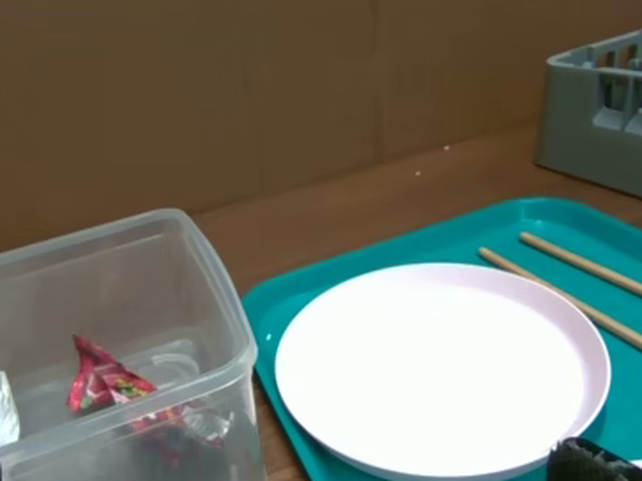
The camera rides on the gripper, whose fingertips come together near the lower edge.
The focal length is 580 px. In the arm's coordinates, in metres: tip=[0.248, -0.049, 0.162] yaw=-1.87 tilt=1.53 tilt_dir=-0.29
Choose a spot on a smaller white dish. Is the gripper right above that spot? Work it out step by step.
Smaller white dish: pixel (444, 372)
Going straight down, the gripper lands: below the image
Error right in the image ≈ 0.076 m
Error up in the image ≈ 0.200 m
Image right, in the arm's axes = (cos(yaw), sin(yaw)) = (cos(-1.87), sin(-1.87)) = (-0.295, -0.956)
Image up, in the arm's axes = (-sin(yaw), cos(yaw)) = (0.956, -0.295)
Move = error right × image right + error up × image up = 0.076 × (-0.295, -0.956) + 0.200 × (0.956, -0.295) = (0.169, -0.132) m
Goal = tip + move = (0.248, -0.049) + (0.169, -0.132) = (0.417, -0.181) m
Length of the move = √(0.169² + (-0.132)²) = 0.214 m
Lined up (within 0.02 m)? 0.214 ≥ 0.02, so no
